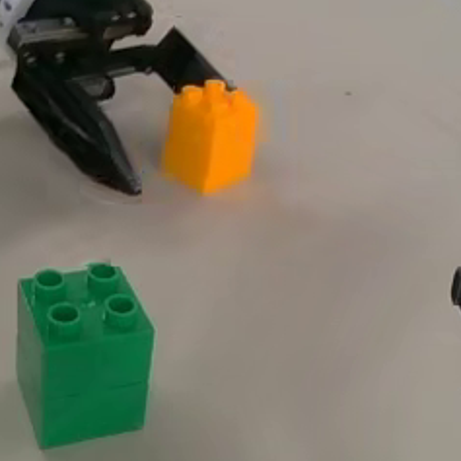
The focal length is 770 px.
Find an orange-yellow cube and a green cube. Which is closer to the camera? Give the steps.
Orange-yellow cube: pixel (214, 119), depth ≈ 33.6 cm
Green cube: pixel (84, 327), depth ≈ 20.8 cm
Depths: 20.8 < 33.6
Answer: green cube
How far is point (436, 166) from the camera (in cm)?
41.2
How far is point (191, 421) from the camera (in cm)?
23.6
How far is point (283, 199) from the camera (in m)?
0.362
